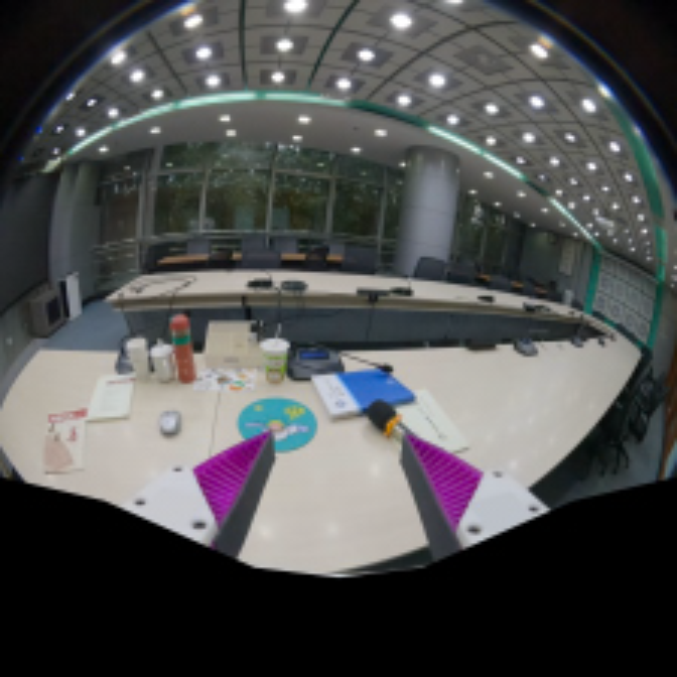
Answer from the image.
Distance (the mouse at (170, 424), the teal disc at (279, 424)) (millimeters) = 307
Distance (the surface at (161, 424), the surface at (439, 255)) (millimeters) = 4442
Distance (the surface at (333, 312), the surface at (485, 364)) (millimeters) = 1302
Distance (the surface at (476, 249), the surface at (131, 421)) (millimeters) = 8554
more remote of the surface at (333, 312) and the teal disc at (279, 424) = surface at (333, 312)
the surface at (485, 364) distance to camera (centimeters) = 118.5
